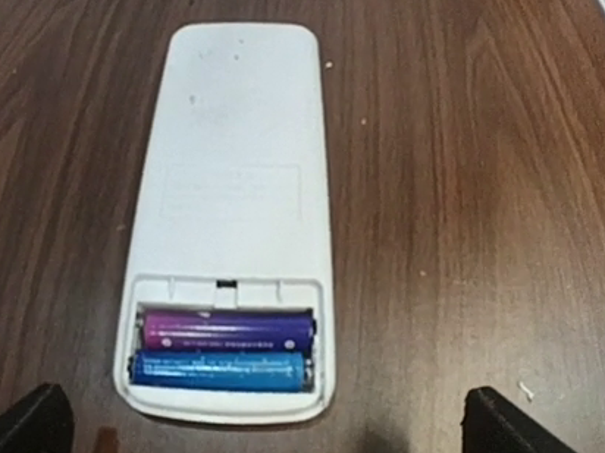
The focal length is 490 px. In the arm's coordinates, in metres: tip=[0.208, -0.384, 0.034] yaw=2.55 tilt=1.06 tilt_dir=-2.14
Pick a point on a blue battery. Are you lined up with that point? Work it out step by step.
Blue battery: pixel (256, 373)
Spot straight below the gripper: (267, 427)
Error right in the picture ≈ -0.003 m
Error up in the picture ≈ 0.013 m
Picture right, in the arm's axes = (cos(yaw), sin(yaw)) = (cos(2.55), sin(2.55)) = (-0.830, 0.558)
Picture up, in the arm's axes = (-sin(yaw), cos(yaw)) = (-0.558, -0.830)
Move = error right × picture right + error up × picture up = -0.003 × (-0.830, 0.558) + 0.013 × (-0.558, -0.830) = (-0.005, -0.012) m
Target = tip + move = (0.208, -0.384) + (-0.005, -0.012) = (0.203, -0.396) m
Length of the move = √((-0.005)² + (-0.012)²) = 0.013 m
Lined up (within 0.02 m)? 0.013 < 0.02, so yes
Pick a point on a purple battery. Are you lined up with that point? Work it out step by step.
Purple battery: pixel (168, 329)
Spot straight below the gripper: (267, 427)
Error right in the picture ≈ -0.024 m
Error up in the picture ≈ 0.023 m
Picture right, in the arm's axes = (cos(yaw), sin(yaw)) = (cos(2.55), sin(2.55)) = (-0.830, 0.558)
Picture up, in the arm's axes = (-sin(yaw), cos(yaw)) = (-0.558, -0.830)
Move = error right × picture right + error up × picture up = -0.024 × (-0.830, 0.558) + 0.023 × (-0.558, -0.830) = (0.007, -0.032) m
Target = tip + move = (0.208, -0.384) + (0.007, -0.032) = (0.215, -0.416) m
Length of the move = √(0.007² + (-0.032)²) = 0.033 m
Lined up (within 0.02 m)? 0.033 ≥ 0.02, so no
